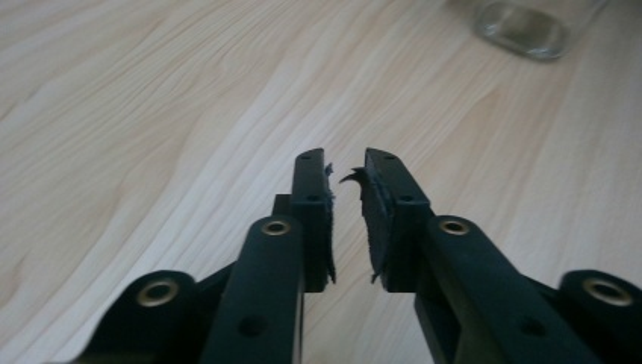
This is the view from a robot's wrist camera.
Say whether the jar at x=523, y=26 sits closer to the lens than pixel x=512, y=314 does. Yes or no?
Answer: no
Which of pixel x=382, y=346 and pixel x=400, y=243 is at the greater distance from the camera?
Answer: Looks like pixel x=382, y=346.
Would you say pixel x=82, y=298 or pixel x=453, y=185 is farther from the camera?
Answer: Pixel x=453, y=185.
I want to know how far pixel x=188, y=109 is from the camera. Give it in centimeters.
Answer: 20.1 centimetres from the camera.
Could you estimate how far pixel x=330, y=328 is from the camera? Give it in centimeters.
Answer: I'd say 13.8 centimetres.
